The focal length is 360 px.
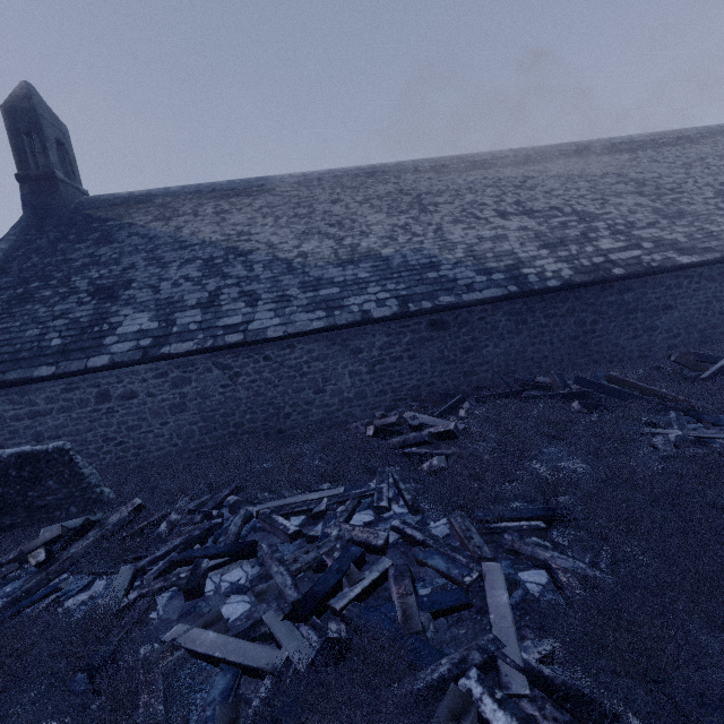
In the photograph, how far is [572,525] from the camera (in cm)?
406

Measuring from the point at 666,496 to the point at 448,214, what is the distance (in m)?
10.6

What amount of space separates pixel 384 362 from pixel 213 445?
4771 millimetres

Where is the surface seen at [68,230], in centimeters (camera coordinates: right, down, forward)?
(-983, -441, 1212)

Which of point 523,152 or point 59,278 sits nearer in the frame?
point 59,278

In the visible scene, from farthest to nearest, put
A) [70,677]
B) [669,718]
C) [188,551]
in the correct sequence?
[188,551]
[70,677]
[669,718]

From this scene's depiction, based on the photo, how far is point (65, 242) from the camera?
1163 cm

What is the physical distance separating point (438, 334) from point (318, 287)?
3.49 m

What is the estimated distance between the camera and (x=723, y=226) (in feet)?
38.0

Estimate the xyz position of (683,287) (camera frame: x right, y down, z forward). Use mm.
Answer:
(9432, -2172, 10609)

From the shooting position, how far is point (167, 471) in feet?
25.9

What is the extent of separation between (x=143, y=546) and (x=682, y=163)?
22.1 metres

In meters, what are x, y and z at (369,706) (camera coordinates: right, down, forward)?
(0.05, 2.43, 2.55)

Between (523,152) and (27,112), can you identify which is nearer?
(27,112)

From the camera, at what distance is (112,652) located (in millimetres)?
3436

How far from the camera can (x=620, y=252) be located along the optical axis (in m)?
10.7

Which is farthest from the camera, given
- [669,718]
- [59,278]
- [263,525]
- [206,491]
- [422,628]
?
[59,278]

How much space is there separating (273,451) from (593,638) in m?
6.72

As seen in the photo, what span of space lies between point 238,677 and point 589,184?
1753 cm

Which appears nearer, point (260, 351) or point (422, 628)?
point (422, 628)

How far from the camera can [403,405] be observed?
380 inches

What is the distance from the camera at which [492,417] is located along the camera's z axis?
7480mm

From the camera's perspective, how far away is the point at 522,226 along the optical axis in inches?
464
